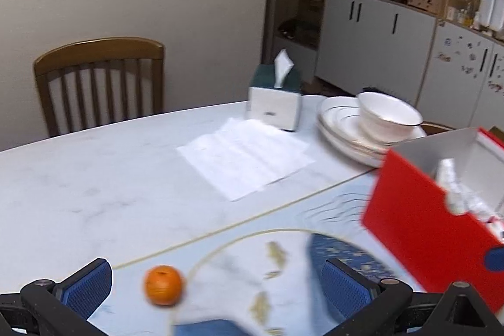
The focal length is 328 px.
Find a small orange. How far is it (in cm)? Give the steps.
Pixel: (163, 284)
Edges: (142, 283), (185, 288)
Apparent span = √((185 − 142)² + (288 − 283)²) = 43 px
True span ≈ 3.8 cm
Distance = focal length × true span ÷ apparent span = 328 × 3.8 ÷ 43 = 29.0 cm
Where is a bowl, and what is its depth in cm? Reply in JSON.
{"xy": [373, 128], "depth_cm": 46.0}
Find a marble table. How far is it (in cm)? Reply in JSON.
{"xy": [24, 198], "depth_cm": 38.4}
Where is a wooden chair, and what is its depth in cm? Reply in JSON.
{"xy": [98, 84], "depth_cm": 109.0}
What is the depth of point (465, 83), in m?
1.481
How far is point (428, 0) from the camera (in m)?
1.612
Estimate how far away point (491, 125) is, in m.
1.389
